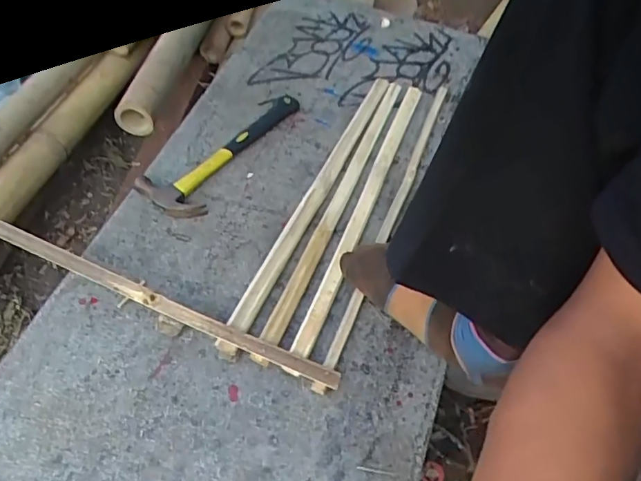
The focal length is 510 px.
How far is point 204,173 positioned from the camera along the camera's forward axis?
675mm

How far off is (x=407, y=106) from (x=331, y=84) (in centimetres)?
13.6

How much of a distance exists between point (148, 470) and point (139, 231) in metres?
0.28

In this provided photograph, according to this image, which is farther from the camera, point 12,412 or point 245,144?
point 245,144

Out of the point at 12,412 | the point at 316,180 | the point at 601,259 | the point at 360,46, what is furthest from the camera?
the point at 360,46

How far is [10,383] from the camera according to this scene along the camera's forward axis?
1.663ft

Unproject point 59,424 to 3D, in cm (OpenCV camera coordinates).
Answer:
(-26.5, 18.7, 49.4)

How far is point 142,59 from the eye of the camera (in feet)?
3.25

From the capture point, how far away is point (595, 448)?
0.903 feet

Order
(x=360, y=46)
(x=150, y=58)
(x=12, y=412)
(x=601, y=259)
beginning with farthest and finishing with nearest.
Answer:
(x=150, y=58)
(x=360, y=46)
(x=12, y=412)
(x=601, y=259)

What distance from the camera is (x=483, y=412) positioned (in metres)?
0.83

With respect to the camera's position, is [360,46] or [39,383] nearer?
[39,383]

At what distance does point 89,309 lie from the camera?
1.844 ft

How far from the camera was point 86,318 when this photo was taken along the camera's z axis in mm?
557

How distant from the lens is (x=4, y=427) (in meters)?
0.48

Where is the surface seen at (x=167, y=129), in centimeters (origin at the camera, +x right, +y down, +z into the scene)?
(-31.8, -23.1, 102.9)

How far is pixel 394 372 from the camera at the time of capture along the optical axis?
568mm

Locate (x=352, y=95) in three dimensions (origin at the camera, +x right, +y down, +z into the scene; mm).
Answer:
(50, -230, 812)

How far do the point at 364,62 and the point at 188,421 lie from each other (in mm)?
633

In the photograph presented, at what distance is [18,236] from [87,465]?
263mm

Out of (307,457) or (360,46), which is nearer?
(307,457)

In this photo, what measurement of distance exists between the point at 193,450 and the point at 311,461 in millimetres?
119

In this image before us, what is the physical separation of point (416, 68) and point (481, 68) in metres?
0.51
